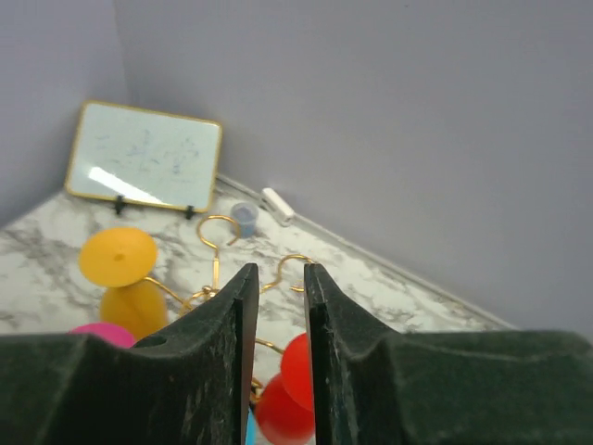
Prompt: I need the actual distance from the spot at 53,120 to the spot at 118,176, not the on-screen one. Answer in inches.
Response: 6.4 inches

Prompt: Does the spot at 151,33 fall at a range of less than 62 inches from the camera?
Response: yes

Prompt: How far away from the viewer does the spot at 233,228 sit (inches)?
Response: 31.9 inches

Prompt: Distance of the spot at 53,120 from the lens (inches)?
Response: 28.8 inches

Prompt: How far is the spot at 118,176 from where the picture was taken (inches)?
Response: 30.5 inches

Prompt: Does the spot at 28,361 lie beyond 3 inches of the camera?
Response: no

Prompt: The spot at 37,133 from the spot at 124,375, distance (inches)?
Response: 33.9 inches

